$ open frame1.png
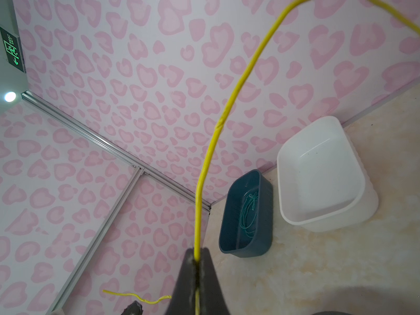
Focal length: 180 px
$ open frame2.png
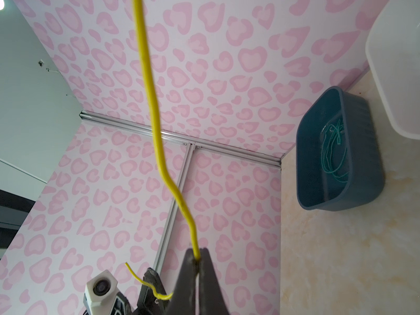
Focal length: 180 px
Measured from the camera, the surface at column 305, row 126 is 0.509m away.
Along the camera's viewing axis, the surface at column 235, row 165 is 0.815m out.
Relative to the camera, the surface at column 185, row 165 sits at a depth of 0.760m.
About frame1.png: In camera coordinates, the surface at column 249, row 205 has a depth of 0.617m.
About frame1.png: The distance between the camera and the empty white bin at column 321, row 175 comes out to 0.451m.
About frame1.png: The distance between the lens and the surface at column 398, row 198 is 0.312m.
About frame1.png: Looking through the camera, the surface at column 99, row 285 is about 0.574m away.
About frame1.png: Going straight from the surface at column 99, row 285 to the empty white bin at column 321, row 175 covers 0.757m.
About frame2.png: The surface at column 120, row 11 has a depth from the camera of 0.442m.
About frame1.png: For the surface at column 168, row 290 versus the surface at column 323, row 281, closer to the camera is the surface at column 323, row 281.
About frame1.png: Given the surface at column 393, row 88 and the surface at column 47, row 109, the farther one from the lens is the surface at column 47, row 109.
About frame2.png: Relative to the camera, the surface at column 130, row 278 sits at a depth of 0.586m.
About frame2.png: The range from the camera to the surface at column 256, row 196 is 0.763m.
